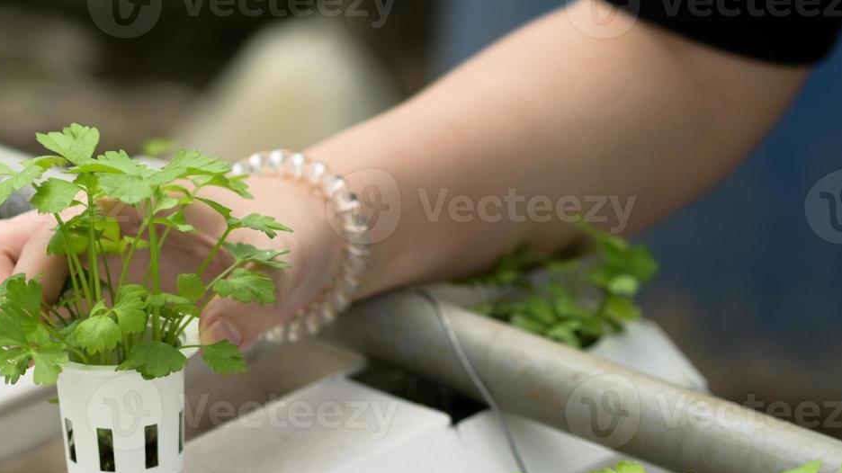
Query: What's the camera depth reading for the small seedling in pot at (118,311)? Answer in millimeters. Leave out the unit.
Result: 862
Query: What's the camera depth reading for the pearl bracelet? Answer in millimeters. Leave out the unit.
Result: 1012
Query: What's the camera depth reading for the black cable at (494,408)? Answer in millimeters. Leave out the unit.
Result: 1014
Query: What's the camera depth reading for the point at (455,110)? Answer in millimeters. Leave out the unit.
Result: 1089
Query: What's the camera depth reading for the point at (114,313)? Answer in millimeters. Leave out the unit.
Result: 863
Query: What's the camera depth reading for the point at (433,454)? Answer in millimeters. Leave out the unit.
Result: 985
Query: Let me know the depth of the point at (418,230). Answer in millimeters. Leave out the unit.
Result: 1052
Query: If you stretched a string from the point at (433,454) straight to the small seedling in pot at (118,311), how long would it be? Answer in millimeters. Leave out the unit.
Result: 183
